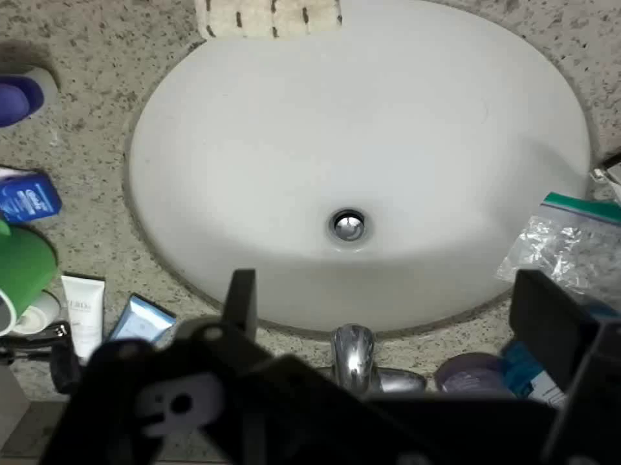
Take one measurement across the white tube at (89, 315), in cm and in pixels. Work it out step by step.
Actual size ≈ 3.8 cm
Opposite edges: (69, 319), (102, 313)
Size in pixels = √((102 - 69)² + (319 - 313)²) = 34 px
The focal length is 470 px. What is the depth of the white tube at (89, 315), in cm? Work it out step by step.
Distance = focal length × actual size / size in pixels = 470 × 3.8 / 34 = 52.5 cm
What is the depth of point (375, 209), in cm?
47.9
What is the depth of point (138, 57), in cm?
38.7
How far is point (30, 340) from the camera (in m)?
0.581
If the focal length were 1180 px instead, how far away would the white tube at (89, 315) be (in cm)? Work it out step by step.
Distance = focal length × actual size / size in pixels = 1180 × 3.8 / 34 = 131.9 cm
